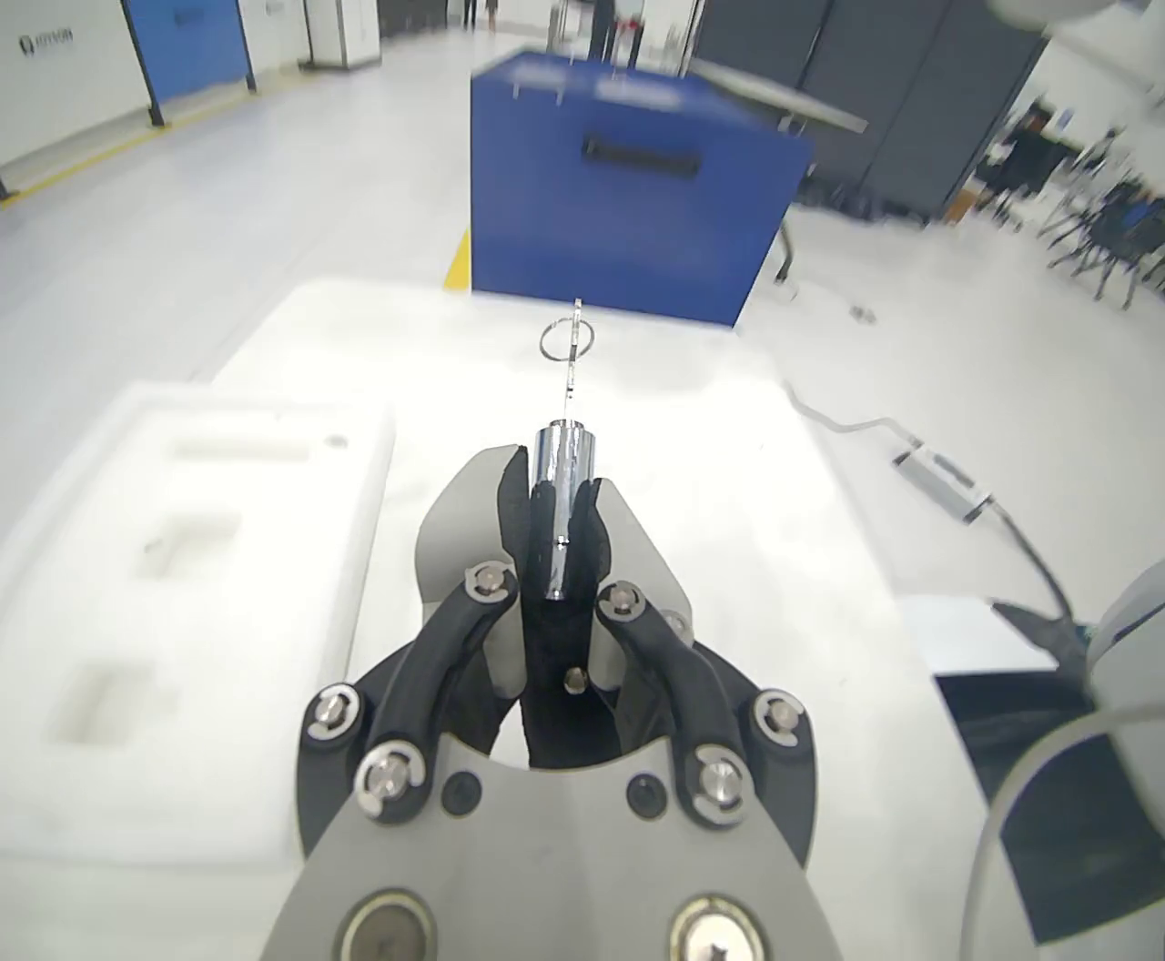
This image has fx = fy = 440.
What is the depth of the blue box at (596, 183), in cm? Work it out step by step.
True size ≈ 40.0 cm
Edge pixels: (471, 166), (785, 210)
Size in pixels = √((785 - 471)² + (210 - 166)²) = 317 px
Distance = focal length · true size / size in pixels = 440 · 40.0 / 317 = 55.5 cm
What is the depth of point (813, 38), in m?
2.75
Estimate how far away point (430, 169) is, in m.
2.68
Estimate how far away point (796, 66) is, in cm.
288.8
